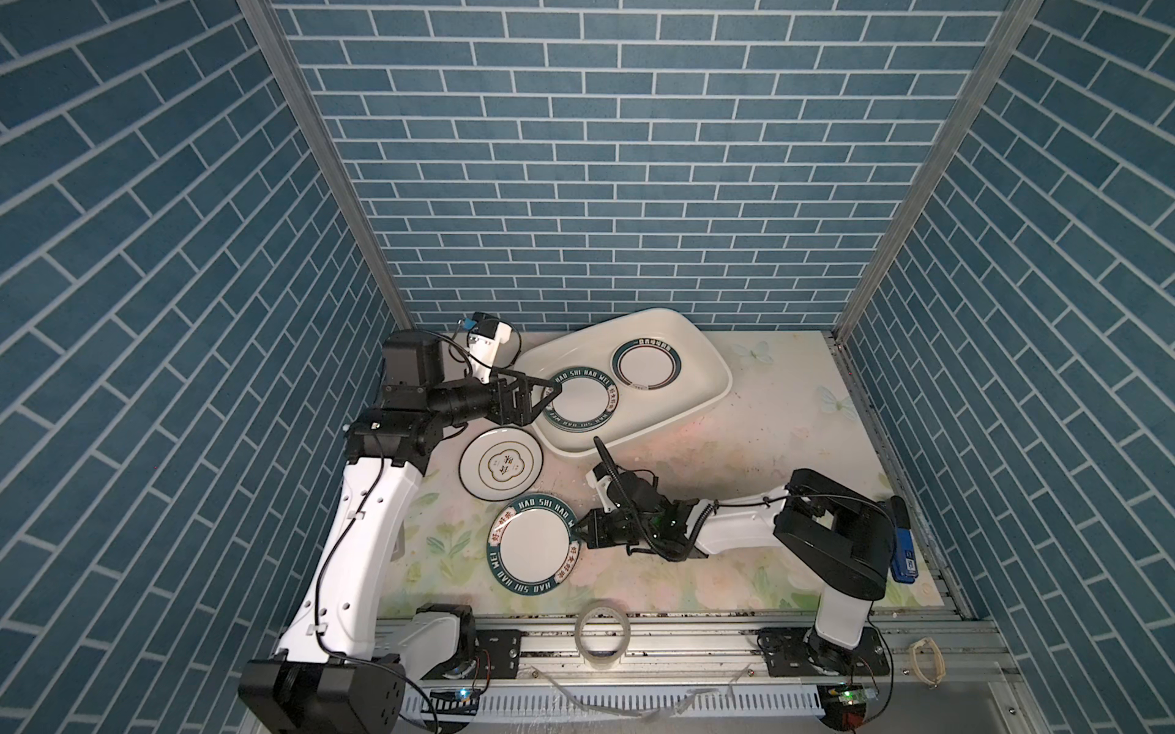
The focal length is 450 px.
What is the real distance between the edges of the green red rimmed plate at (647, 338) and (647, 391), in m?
0.158
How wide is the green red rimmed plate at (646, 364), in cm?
18.1
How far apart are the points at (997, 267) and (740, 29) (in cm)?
59.3
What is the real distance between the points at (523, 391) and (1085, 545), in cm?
81.1
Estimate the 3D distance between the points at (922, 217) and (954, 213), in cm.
9.5
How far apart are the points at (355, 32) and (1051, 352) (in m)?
1.210
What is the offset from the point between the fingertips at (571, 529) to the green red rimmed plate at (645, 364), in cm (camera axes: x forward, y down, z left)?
31.0, -31.8, -16.3
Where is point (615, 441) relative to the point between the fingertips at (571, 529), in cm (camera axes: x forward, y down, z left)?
6.4, -15.6, -8.3
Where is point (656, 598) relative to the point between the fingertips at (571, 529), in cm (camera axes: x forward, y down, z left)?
-4.1, 11.0, -15.7
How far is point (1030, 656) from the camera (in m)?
0.721
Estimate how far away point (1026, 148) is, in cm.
72.2
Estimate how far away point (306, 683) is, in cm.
41.4
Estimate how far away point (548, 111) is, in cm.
83.7
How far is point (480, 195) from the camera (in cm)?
96.2
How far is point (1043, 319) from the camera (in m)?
0.692
